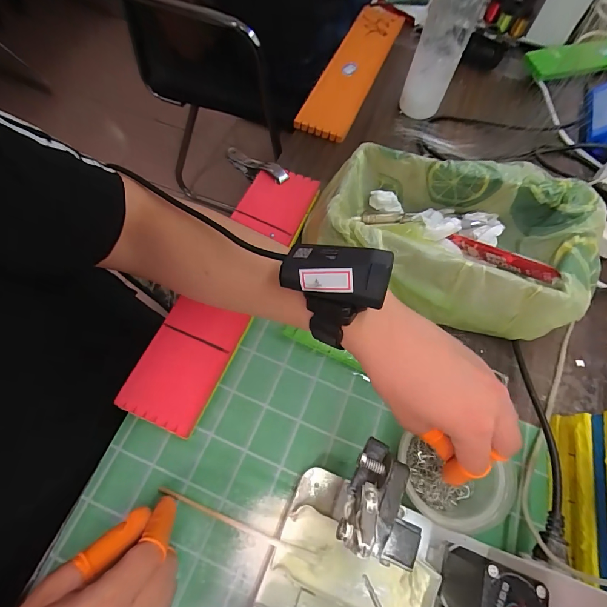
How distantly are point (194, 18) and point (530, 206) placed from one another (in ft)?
2.82

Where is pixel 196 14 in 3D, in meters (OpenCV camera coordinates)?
(-0.243, -0.653, 0.794)

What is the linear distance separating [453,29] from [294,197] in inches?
12.21

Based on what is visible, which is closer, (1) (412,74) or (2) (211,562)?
(2) (211,562)

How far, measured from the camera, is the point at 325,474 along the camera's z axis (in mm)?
315

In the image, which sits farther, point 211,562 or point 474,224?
point 474,224

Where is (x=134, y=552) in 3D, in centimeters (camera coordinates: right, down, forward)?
(-11.7, 17.2, 22.9)

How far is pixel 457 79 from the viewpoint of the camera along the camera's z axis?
1.926ft

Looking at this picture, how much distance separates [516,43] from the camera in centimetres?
63.2

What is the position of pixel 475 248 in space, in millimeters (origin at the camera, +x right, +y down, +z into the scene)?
(185, -59, 373)

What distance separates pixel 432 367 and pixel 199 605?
0.28 m

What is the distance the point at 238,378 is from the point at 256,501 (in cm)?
12.1

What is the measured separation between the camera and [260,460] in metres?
0.33

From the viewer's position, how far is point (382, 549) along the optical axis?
0.675 ft

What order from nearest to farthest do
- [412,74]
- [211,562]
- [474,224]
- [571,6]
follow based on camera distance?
[211,562] → [474,224] → [412,74] → [571,6]

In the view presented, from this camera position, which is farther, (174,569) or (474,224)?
(474,224)

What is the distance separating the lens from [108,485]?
31.7cm

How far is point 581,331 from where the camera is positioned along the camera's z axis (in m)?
0.42

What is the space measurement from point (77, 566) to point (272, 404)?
0.638 ft

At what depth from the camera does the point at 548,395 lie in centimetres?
38.4

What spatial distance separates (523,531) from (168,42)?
3.891 ft

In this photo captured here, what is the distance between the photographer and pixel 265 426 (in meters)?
0.35

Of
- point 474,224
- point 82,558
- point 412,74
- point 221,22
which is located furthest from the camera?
point 221,22
